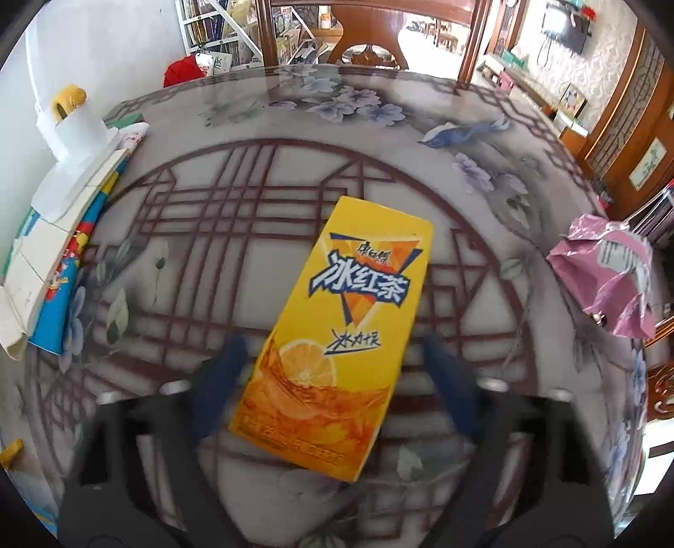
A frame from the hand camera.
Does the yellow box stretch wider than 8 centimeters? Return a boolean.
False
